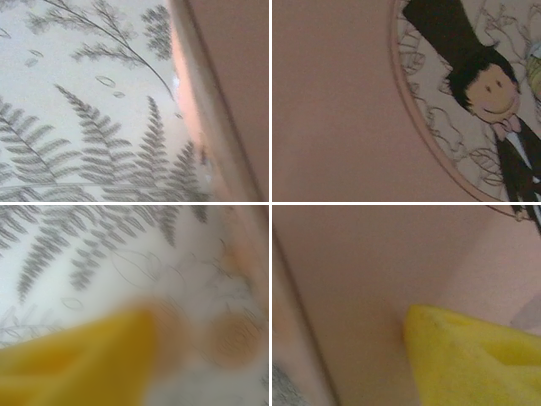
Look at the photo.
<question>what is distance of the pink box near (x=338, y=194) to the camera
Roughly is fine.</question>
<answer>About 95 mm.</answer>
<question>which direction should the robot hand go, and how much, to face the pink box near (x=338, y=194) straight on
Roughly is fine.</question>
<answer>Right: 17 mm, up: 33 mm.</answer>
